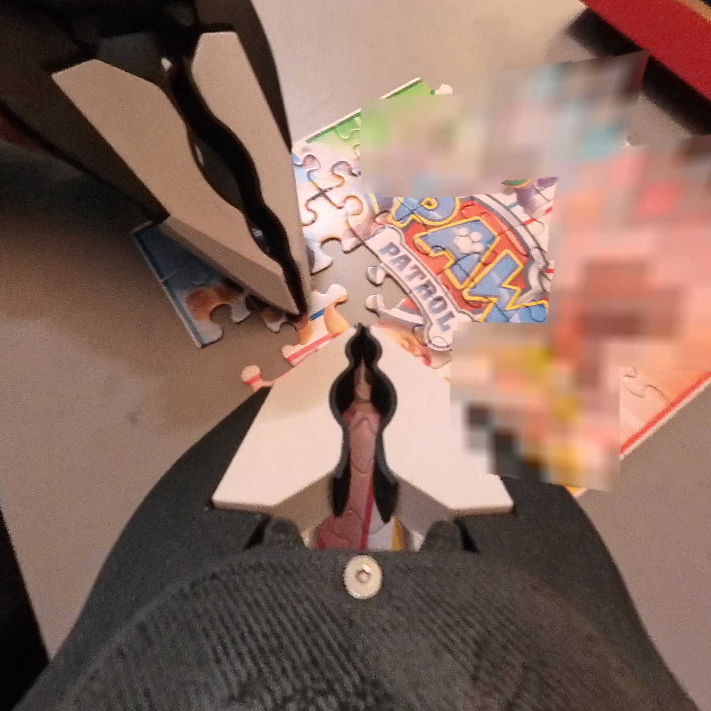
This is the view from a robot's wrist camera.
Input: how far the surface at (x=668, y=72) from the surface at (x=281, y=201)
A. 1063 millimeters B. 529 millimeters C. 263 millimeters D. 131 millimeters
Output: C
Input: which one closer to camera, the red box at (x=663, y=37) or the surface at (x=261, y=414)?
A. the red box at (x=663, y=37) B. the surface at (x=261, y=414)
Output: B
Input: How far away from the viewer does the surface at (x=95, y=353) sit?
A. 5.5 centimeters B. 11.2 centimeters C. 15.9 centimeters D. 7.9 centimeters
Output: C
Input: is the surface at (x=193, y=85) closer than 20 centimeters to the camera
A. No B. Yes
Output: B
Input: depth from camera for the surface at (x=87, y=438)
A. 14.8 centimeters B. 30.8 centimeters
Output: A
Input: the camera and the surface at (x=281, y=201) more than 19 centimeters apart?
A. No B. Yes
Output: A
